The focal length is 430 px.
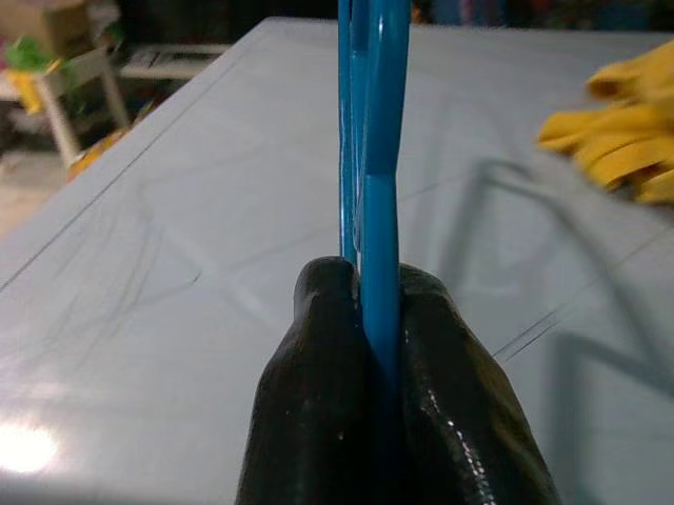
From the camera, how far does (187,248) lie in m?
0.210

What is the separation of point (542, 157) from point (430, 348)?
0.288 meters

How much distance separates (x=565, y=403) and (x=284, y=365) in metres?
0.126

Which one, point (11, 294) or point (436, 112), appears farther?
point (436, 112)

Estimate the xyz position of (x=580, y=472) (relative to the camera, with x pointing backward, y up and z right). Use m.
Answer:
(-0.129, -0.067, 0.072)

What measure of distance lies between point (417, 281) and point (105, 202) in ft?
0.725

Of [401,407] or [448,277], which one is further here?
[448,277]

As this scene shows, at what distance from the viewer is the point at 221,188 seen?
0.849 ft

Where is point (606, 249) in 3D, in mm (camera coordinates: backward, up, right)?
(-220, 0, 136)

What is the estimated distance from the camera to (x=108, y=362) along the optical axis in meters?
0.155

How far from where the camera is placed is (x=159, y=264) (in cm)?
20.0

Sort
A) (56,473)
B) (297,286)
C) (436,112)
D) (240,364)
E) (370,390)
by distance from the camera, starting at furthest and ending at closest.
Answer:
(436,112)
(240,364)
(56,473)
(297,286)
(370,390)

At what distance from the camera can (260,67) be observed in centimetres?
47.8

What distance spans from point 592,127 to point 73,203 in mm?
313

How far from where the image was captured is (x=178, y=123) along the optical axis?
1.108ft

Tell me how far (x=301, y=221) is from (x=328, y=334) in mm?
171

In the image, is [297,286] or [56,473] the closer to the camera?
[297,286]

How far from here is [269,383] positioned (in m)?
0.062

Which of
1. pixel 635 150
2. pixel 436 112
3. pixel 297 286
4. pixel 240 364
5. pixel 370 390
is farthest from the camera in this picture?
pixel 436 112

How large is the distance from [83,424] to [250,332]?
0.201ft

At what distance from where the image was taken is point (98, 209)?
9.23 inches

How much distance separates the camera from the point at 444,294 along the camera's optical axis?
0.077 meters

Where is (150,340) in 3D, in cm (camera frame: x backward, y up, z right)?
(-16.4, -3.4, -7.3)
